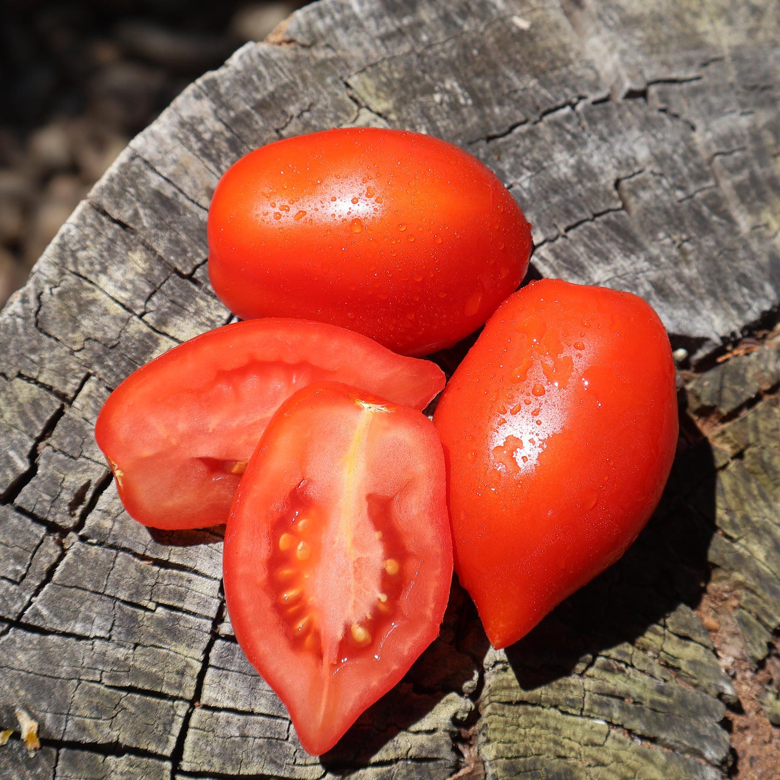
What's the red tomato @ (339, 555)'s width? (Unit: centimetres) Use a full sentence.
The estimated width of the red tomato @ (339, 555) is 5 cm.
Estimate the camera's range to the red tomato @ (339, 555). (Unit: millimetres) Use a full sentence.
Looking through the camera, the red tomato @ (339, 555) is about 213 mm away.
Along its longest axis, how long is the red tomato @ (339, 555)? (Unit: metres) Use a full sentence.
Along its longest axis, the red tomato @ (339, 555) measures 0.07 m.
